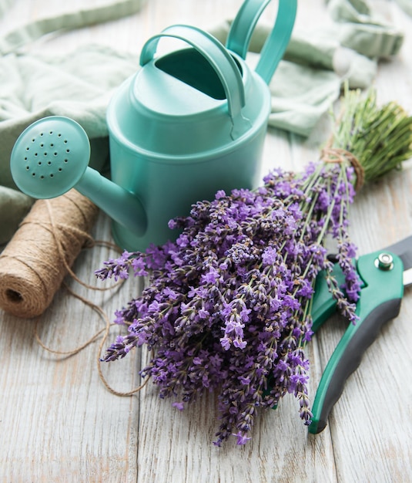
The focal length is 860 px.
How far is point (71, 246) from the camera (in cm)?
61.7
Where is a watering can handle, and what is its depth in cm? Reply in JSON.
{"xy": [215, 62], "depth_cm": 53.3}
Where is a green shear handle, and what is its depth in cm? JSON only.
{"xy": [360, 332], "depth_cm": 57.2}
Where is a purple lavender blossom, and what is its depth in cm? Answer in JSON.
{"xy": [239, 295], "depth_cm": 51.7}
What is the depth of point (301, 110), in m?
0.73
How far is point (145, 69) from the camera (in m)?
0.58
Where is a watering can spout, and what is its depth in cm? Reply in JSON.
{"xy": [68, 170], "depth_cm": 52.3}
